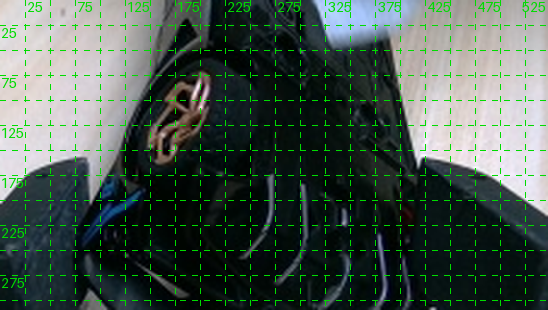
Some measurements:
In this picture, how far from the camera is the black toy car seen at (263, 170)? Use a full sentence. The camera is separated from the black toy car seen at (263, 170) by 0.077 m.
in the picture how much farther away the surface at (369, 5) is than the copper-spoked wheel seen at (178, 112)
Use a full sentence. The depth gap between the copper-spoked wheel seen at (178, 112) and the farther surface at (369, 5) is 0.036 m.
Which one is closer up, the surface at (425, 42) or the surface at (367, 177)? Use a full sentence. Measured from the camera, the closer of the surface at (425, 42) and the surface at (367, 177) is the surface at (367, 177).
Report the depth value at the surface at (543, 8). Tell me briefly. The surface at (543, 8) sits 0.211 m from the camera.
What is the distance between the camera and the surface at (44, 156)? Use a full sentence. The surface at (44, 156) has a depth from the camera of 0.141 m.
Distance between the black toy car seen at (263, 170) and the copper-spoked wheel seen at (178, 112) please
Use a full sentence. From the black toy car seen at (263, 170) to the copper-spoked wheel seen at (178, 112) it is 0.016 m.
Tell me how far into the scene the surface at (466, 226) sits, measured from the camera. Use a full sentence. From the viewpoint of this photo, the surface at (466, 226) is 0.084 m away.
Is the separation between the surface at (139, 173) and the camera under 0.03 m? Nope.
